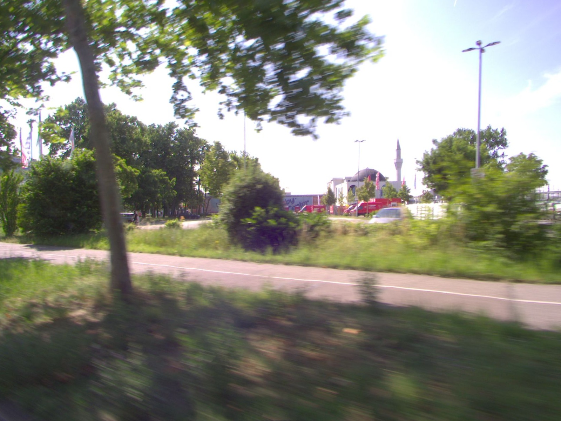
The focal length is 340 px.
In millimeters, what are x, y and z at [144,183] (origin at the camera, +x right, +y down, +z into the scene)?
(-20833, -4022, 52933)

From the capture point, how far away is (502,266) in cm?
778

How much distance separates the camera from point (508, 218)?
9.26 metres

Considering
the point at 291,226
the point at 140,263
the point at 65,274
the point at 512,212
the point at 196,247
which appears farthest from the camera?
the point at 196,247

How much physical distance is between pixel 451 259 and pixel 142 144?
62.6 meters

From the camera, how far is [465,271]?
8.00 meters

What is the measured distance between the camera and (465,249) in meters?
8.94

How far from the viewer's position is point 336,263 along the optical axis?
379 inches

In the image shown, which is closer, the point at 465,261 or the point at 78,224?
the point at 465,261

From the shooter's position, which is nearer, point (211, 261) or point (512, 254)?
point (512, 254)

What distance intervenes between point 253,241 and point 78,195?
12.6m

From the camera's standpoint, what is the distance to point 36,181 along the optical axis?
63.0 ft

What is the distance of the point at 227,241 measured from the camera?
13.8 m

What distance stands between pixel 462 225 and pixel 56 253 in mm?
15206

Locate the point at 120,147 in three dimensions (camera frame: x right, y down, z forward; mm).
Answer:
(-26310, -9909, 56551)

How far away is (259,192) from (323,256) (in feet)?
13.8

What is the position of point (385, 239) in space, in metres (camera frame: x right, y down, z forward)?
(3.28, 0.87, 10.76)

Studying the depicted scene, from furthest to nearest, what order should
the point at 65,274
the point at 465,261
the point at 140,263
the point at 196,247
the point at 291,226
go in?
the point at 196,247, the point at 291,226, the point at 140,263, the point at 465,261, the point at 65,274

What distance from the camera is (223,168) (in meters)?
23.5

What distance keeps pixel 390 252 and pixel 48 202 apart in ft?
60.1

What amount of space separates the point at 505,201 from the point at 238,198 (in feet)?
28.9

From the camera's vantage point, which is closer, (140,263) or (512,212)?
(512,212)

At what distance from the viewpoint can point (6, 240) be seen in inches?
828
